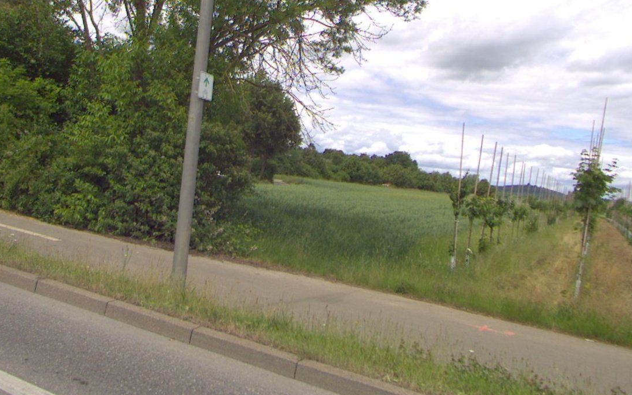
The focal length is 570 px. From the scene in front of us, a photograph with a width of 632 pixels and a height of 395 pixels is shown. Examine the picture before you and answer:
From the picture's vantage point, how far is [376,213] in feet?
94.4

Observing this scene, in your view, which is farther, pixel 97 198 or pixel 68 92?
pixel 68 92

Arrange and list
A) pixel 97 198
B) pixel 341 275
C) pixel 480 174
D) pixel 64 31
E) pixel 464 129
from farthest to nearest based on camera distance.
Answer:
pixel 64 31, pixel 480 174, pixel 464 129, pixel 97 198, pixel 341 275

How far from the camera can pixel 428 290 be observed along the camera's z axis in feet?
38.7

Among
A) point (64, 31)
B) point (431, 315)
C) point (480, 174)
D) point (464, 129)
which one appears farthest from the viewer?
point (64, 31)

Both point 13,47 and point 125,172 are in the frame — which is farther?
point 13,47

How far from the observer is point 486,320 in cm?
1056

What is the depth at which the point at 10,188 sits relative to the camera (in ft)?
41.6

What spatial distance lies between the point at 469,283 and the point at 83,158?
930 centimetres

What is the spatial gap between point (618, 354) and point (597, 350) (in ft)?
1.07

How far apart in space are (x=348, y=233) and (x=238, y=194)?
7.10m

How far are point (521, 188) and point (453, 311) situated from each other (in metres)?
14.7

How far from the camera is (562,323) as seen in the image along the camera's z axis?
10.9m

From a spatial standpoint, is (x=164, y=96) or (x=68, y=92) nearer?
(x=164, y=96)

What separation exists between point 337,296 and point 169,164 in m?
5.08

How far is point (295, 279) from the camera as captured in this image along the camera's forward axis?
37.0 ft

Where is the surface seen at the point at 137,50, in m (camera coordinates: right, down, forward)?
(-4.39, -3.48, 13.55)

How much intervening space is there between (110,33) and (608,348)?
16.3m

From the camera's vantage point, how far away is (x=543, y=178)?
106ft

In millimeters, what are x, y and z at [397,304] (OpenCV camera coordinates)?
(1398, 1825, 10608)

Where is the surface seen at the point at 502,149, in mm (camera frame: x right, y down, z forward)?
(5774, -1466, 19159)

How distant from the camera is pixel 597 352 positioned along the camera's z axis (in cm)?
952

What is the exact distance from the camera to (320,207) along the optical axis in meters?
28.7
